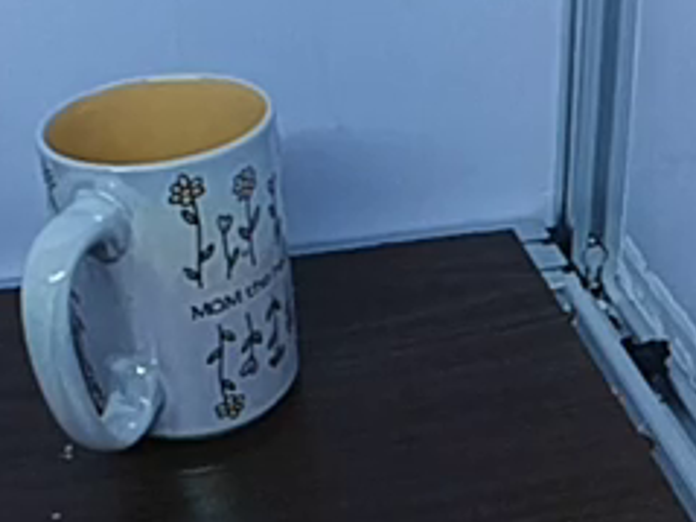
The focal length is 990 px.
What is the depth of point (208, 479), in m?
0.34
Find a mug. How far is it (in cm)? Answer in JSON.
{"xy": [164, 261], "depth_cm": 31.9}
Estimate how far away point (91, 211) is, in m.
0.30
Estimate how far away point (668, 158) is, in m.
0.47
